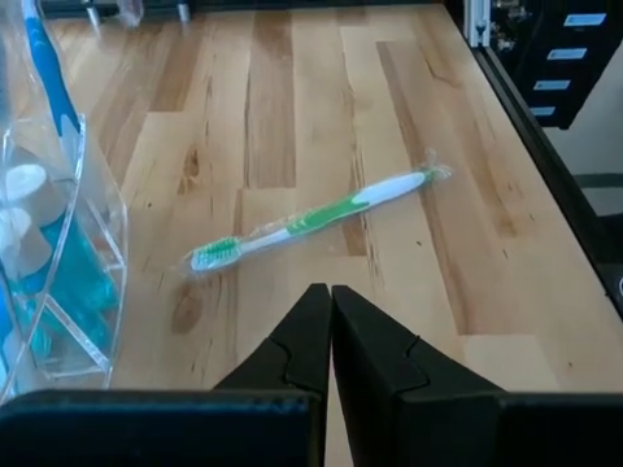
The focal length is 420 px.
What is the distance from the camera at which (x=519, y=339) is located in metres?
0.239

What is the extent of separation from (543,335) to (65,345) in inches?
10.49

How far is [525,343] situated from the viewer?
238 millimetres

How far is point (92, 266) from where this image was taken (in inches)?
8.72

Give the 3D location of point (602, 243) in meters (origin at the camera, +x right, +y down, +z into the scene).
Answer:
(0.188, 0.006, 0.280)

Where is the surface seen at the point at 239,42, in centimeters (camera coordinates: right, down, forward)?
(-7.9, -20.9, 45.6)

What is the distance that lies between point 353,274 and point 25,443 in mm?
237

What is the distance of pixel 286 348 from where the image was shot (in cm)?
7.1

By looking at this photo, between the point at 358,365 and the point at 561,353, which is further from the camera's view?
the point at 561,353

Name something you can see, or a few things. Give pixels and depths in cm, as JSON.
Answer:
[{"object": "green toothbrush", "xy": [317, 219], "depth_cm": 28.8}]

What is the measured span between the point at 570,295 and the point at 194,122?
1.019ft

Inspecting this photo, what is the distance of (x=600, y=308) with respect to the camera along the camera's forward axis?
252 millimetres

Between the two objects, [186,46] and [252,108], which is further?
[186,46]

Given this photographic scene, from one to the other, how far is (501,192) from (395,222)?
0.085 m

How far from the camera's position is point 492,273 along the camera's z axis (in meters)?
0.268

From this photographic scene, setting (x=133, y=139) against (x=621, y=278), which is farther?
(x=133, y=139)

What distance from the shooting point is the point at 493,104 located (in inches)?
15.00

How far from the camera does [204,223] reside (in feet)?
0.955
